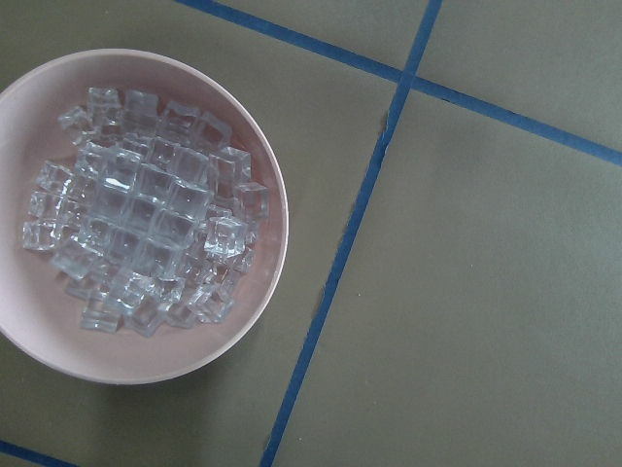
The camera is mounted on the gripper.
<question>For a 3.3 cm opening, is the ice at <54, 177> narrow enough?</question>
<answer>Yes.</answer>
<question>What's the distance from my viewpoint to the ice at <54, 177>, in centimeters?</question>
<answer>32.0</answer>
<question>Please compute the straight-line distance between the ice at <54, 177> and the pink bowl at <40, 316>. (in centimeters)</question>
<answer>9.8</answer>
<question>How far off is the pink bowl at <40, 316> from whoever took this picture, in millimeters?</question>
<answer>307</answer>
